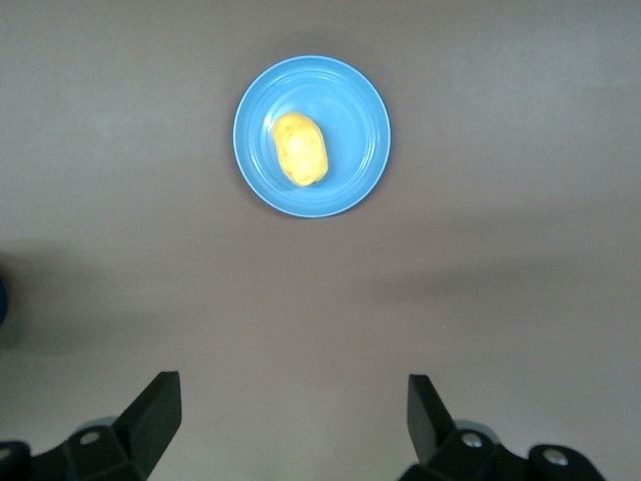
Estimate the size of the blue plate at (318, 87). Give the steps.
Physical size ≈ 20.0 cm
Opposite edges: (311, 56), (311, 216)
Size in pixels = 216 - 56 = 160 px
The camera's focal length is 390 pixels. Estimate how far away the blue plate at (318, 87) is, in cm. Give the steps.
Depth = focal length × physical size / size in pixels = 390 × 20.0 / 160 = 48.8 cm
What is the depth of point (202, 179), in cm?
51.9
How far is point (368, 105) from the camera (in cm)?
49.3
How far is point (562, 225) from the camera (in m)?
0.543
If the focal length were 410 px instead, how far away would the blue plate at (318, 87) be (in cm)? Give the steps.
Depth = focal length × physical size / size in pixels = 410 × 20.0 / 160 = 51.2 cm
